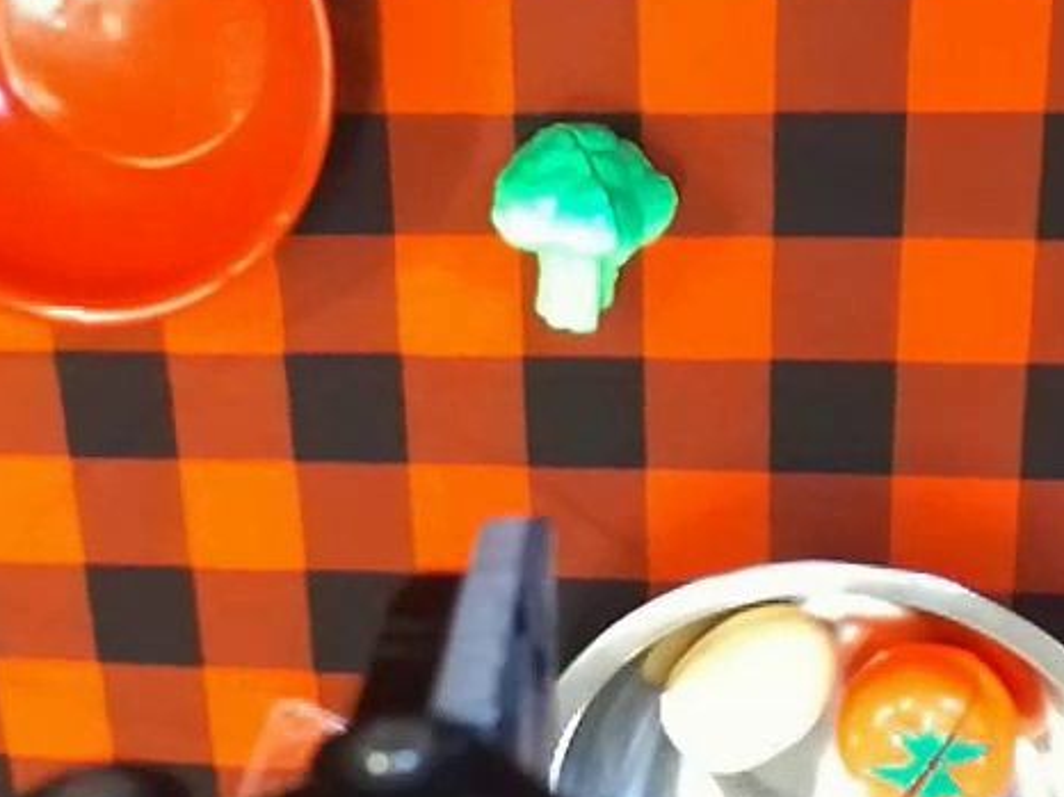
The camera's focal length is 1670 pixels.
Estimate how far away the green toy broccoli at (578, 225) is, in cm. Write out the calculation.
True size ≈ 4.6 cm
Opposite edges: (504, 171), (625, 260)
Size in pixels = √((625 - 504)² + (260 - 171)²) = 150 px
Distance from the camera = focal length · true size / size in pixels = 1670 · 4.6 / 150 = 51.2 cm
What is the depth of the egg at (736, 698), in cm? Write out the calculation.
True size ≈ 6.3 cm
Opposite edges: (674, 743), (830, 632)
Size in pixels = √((830 - 674)² + (743 - 632)²) = 191 px
Distance from the camera = focal length · true size / size in pixels = 1670 · 6.3 / 191 = 55.1 cm
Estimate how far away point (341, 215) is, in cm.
54.1
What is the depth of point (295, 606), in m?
0.591
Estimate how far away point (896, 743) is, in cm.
53.0
